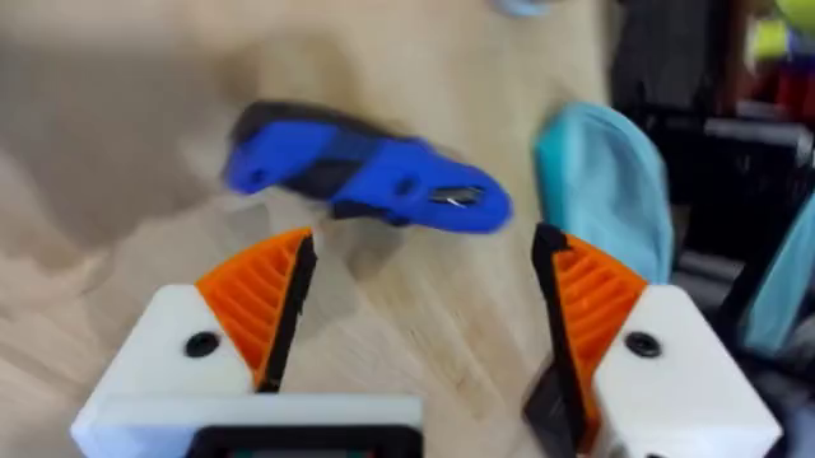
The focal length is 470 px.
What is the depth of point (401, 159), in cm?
25.3
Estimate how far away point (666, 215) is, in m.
0.389
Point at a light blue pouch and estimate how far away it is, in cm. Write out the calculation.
Position in the image: (601, 167)
Edge pixels: (539, 141), (670, 219)
Apparent size = sqrt((670 - 539)^2 + (219 - 141)^2) = 152 px
True size: about 12.8 cm
Depth = focal length * true size / apparent size = 470 * 12.8 / 152 = 39.6 cm
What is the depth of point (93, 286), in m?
0.204
